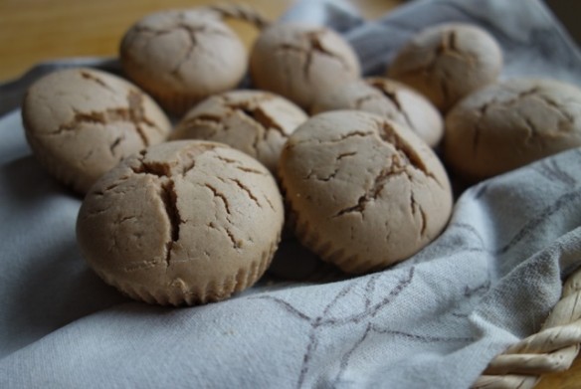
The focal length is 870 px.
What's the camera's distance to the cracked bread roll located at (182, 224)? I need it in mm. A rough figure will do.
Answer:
roughly 289 mm
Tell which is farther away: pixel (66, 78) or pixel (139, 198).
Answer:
pixel (66, 78)
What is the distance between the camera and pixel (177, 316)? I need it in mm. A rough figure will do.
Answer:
roughly 288 mm
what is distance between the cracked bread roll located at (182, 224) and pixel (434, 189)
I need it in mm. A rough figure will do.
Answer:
roughly 95 mm
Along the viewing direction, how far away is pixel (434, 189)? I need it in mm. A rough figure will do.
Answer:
roughly 322 mm
